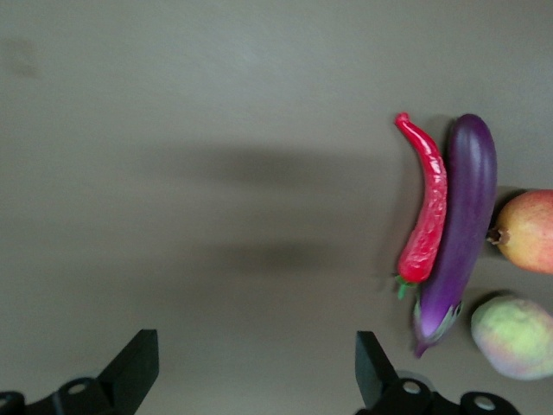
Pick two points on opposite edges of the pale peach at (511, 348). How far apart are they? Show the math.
True size ≈ 7.7 cm
Edge pixels: (511, 296), (511, 378)
Size in pixels = 378 - 296 = 82 px
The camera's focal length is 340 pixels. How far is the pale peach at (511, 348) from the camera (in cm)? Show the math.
Distance = focal length · true size / size in pixels = 340 · 7.7 / 82 = 31.9 cm
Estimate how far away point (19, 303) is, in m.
0.33
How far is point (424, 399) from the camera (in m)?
0.10
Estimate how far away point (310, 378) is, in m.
0.37
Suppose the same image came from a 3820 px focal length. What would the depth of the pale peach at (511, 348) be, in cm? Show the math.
Distance = focal length · true size / size in pixels = 3820 · 7.7 / 82 = 358.7 cm
